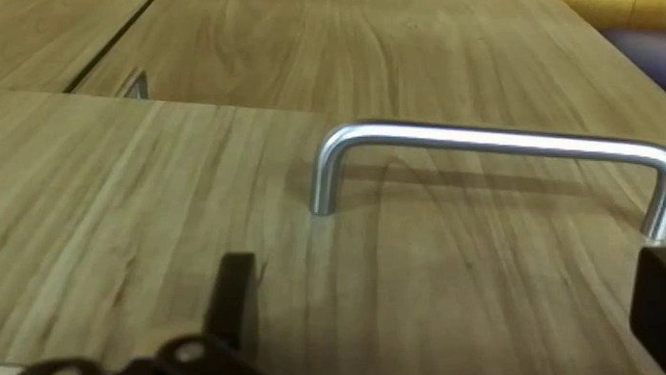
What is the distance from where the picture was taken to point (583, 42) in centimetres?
67.0

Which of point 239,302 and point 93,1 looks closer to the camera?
point 239,302

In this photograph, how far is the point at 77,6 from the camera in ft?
2.058

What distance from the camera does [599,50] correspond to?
0.655 m

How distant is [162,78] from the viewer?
50.0 centimetres

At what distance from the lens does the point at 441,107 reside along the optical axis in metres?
0.504

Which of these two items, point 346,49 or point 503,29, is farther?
point 503,29

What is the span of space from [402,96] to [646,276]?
1.207 feet

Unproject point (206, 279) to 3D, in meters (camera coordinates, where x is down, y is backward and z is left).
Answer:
(0.026, -0.201, 0.036)

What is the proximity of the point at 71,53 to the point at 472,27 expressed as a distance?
372 millimetres

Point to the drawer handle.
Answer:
(499,142)

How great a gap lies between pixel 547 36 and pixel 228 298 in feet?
2.004

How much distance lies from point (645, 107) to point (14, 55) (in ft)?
1.502

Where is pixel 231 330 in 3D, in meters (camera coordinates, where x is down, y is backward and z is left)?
(0.026, -0.125, 0.018)

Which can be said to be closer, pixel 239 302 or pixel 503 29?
pixel 239 302

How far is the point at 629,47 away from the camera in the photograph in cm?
76.8

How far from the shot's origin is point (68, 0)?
0.639m

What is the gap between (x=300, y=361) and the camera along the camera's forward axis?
171 millimetres
